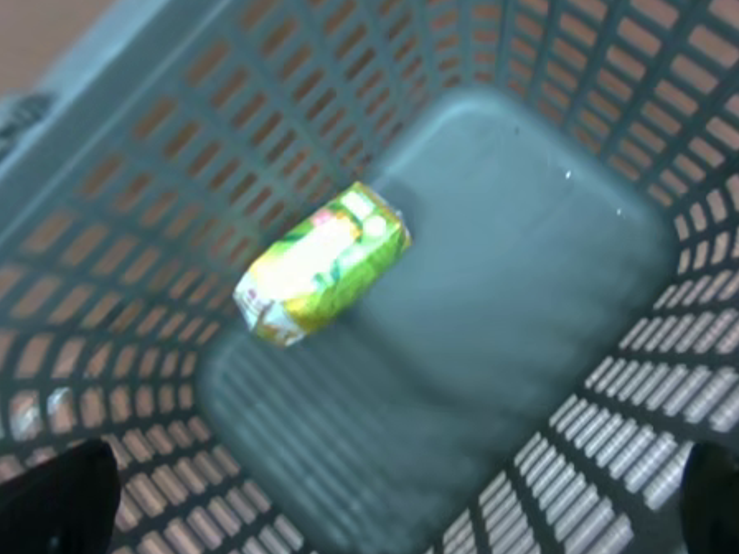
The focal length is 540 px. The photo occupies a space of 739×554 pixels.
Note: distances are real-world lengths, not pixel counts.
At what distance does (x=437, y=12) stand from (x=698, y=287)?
234 mm

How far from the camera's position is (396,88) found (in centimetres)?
36.9

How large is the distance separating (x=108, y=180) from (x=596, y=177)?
0.338m

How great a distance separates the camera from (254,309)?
1.335 ft

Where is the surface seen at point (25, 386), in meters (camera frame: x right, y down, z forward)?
(-0.185, 0.059, 0.294)

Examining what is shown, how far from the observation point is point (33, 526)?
76 mm

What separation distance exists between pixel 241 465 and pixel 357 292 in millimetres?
160

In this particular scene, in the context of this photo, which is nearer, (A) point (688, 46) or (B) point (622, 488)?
(B) point (622, 488)

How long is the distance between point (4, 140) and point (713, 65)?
321mm

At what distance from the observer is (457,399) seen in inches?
15.90

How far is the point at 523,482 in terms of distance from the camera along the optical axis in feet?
1.087

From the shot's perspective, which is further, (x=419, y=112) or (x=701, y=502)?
(x=419, y=112)

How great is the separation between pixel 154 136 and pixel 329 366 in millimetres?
233

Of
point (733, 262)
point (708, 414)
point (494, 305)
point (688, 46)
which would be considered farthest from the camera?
point (494, 305)

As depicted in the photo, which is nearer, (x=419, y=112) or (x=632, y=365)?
(x=632, y=365)

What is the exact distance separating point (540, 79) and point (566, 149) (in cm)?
6.4

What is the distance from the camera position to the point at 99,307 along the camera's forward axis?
0.317 meters

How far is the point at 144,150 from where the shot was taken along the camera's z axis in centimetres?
25.5

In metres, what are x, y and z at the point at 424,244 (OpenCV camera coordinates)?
(0.045, -0.026, 0.431)

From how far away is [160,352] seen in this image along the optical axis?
0.399 m

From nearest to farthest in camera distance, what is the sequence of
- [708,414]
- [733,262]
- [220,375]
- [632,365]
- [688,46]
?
[708,414] < [688,46] < [733,262] < [632,365] < [220,375]

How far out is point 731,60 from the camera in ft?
0.825

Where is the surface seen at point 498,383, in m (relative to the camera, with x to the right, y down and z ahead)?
(0.098, 0.080, 0.399)
